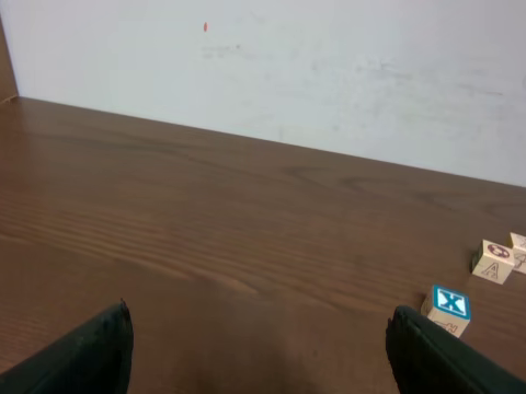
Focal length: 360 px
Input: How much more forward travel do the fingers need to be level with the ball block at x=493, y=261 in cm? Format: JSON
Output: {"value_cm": 22.7}
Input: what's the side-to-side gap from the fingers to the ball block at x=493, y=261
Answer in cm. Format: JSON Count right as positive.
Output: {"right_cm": 23.9}
